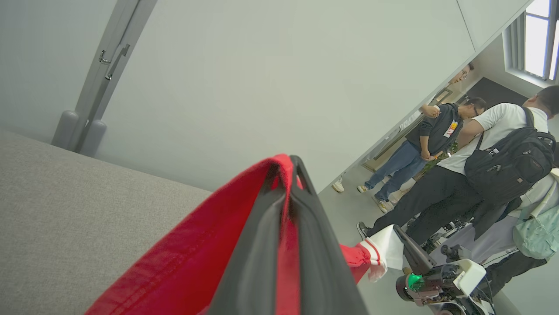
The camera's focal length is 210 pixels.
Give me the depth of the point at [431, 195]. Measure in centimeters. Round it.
about 141 cm
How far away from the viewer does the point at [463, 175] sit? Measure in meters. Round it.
about 1.29 m
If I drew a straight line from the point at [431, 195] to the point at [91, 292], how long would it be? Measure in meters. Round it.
about 1.71 m
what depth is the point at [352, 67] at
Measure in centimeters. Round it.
about 63 cm
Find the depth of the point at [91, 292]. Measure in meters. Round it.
about 0.24 m
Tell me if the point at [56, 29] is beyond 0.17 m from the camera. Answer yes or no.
yes
